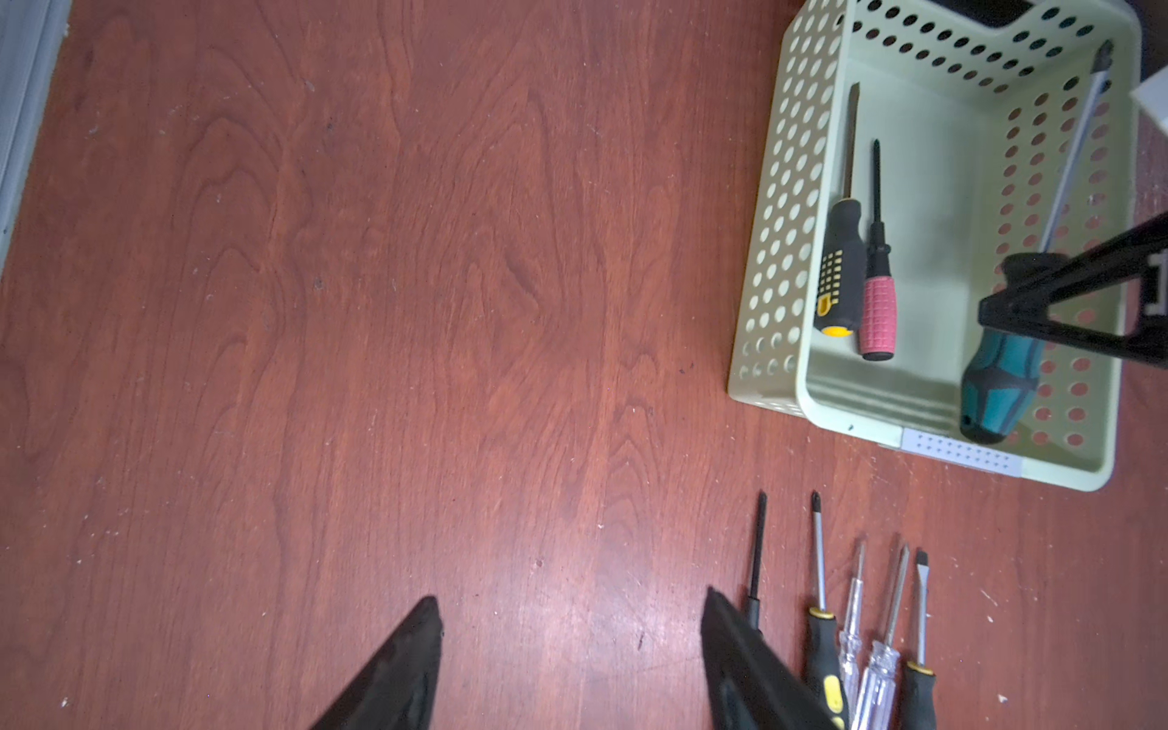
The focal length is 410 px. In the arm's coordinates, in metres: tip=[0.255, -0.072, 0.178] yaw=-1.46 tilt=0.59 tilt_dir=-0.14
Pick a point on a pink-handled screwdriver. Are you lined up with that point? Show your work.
Pink-handled screwdriver: at (878, 328)
Going straight down, the gripper lands at: (527, 489)
Error right in the picture ~ 0.247 m
Error up in the picture ~ 0.101 m
Picture right, in the arm's axes = (cos(yaw), sin(yaw)) = (cos(-1.46), sin(-1.46)) = (0.111, -0.994)
Picture up, in the arm's axes = (-sin(yaw), cos(yaw)) = (0.994, 0.111)
Move = error right * picture right + error up * picture up = 0.247 * (0.111, -0.994) + 0.101 * (0.994, 0.111) = (0.128, -0.234) m
Goal = tip + move = (0.255, -0.072) + (0.128, -0.234) = (0.383, -0.306) m
Distance to move = sqrt(0.128**2 + (-0.234)**2) = 0.267 m
Lined up (within 0.02 m)? 0.267 >= 0.02, so no
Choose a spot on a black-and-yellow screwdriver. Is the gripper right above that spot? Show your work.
Black-and-yellow screwdriver: at (821, 675)
Going straight down, the gripper lands at: (527, 489)
Error right in the picture ~ 0.193 m
Error up in the picture ~ -0.116 m
Picture right, in the arm's axes = (cos(yaw), sin(yaw)) = (cos(-1.46), sin(-1.46)) = (0.111, -0.994)
Picture up, in the arm's axes = (-sin(yaw), cos(yaw)) = (0.994, 0.111)
Move = error right * picture right + error up * picture up = 0.193 * (0.111, -0.994) + (-0.116) * (0.994, 0.111) = (-0.094, -0.205) m
Goal = tip + move = (0.255, -0.072) + (-0.094, -0.205) = (0.161, -0.277) m
Distance to move = sqrt((-0.094)**2 + (-0.205)**2) = 0.226 m
Lined up (within 0.02 m)? 0.226 >= 0.02, so no
